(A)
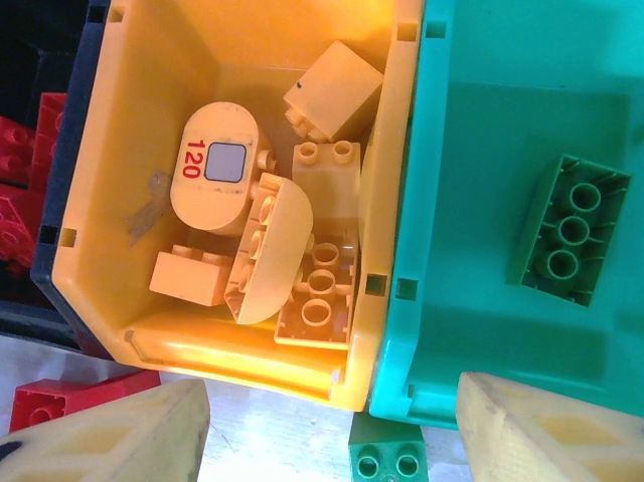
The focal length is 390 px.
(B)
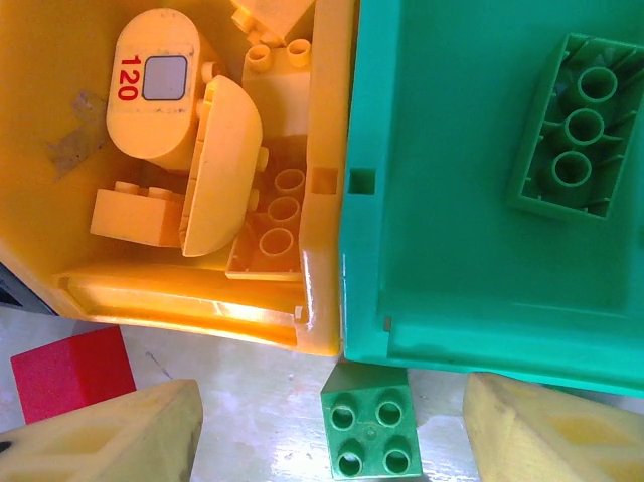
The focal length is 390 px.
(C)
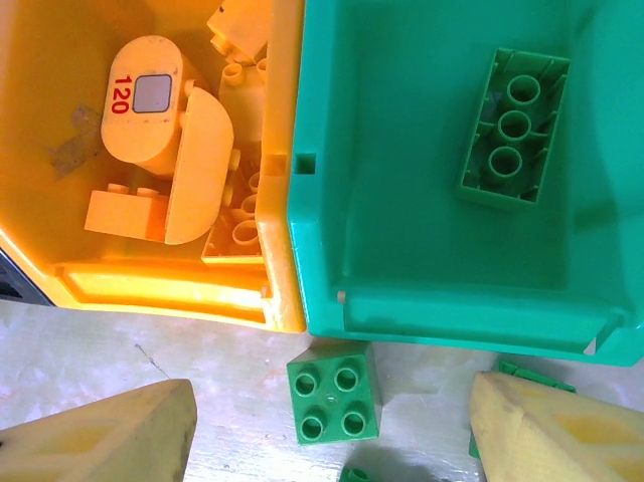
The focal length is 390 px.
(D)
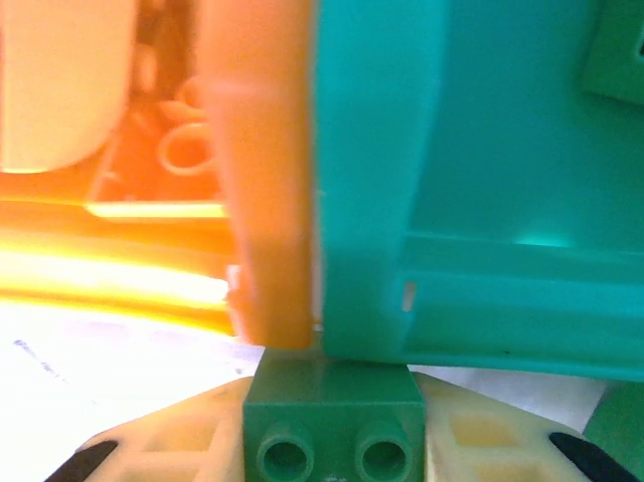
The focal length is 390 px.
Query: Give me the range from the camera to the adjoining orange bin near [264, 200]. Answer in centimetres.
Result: From where the picture was taken, the adjoining orange bin near [264, 200] is about 4.6 cm away.
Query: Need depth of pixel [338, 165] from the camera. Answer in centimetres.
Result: The estimated depth of pixel [338, 165] from the camera is 3.8 cm.
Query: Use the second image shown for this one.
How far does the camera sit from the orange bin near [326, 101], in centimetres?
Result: The distance from the camera to the orange bin near [326, 101] is 10.3 cm.
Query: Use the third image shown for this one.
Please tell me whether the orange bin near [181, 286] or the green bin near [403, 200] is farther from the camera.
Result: Of the orange bin near [181, 286] and the green bin near [403, 200], the more distant from the viewpoint is the green bin.
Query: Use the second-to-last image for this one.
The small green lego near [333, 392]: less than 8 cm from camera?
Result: No
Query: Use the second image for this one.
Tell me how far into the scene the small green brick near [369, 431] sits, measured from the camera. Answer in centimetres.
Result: The small green brick near [369, 431] appears at a camera distance of 13.5 cm.
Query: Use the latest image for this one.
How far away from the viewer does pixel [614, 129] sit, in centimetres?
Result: Pixel [614, 129] lies at roughly 10.1 cm from the camera.
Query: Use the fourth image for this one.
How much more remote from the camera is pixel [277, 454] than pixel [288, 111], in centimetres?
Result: Seen from the camera, pixel [277, 454] lies further off than pixel [288, 111] by about 3.4 cm.
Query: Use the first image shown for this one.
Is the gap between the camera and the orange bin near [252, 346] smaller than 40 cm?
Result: Yes
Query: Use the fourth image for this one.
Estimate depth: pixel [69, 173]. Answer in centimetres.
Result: Along the camera's viewing axis, pixel [69, 173] is 7.6 cm out.
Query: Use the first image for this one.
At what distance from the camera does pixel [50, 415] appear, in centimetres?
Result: The distance from the camera to pixel [50, 415] is 20.2 cm.
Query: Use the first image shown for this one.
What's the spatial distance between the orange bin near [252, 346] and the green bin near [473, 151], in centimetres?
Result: The estimated distance from the green bin near [473, 151] to the orange bin near [252, 346] is 14.6 cm.
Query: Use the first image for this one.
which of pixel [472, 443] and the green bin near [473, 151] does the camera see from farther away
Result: For pixel [472, 443] versus the green bin near [473, 151], the deeper object is the green bin near [473, 151].
